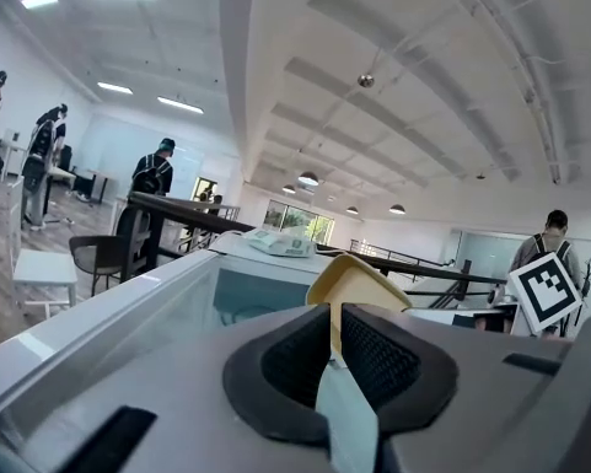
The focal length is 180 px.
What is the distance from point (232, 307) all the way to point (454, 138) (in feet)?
15.344

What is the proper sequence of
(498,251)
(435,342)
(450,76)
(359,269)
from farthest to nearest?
(498,251)
(450,76)
(359,269)
(435,342)

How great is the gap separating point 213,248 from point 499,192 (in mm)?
6525

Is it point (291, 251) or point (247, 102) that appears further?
point (247, 102)

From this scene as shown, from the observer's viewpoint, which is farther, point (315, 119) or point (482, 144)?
point (315, 119)

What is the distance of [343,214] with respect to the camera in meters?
6.080

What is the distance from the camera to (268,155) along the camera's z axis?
5.959 meters

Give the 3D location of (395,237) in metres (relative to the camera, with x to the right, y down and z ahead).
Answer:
(3.265, 0.098, 5.574)

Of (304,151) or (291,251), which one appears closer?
(291,251)

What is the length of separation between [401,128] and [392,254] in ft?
12.829

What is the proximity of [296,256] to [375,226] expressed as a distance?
6.080 meters

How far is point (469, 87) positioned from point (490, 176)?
3586mm

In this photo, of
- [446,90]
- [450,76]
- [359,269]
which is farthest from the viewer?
[446,90]

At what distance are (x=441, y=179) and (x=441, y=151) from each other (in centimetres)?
157.9

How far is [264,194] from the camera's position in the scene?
6.114 m

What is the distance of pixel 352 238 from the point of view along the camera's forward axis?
597.4cm

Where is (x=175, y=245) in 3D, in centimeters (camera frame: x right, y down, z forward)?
(-160.0, 14.0, 236.6)

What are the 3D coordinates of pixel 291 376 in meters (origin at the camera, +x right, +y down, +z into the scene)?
(-0.004, 0.066, 0.079)

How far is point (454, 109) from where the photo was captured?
1.854 m

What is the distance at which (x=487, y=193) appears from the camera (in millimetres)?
3461

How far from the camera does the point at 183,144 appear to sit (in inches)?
173.64

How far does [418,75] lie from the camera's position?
161.4 cm

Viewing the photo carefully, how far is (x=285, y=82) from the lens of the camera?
3.021m
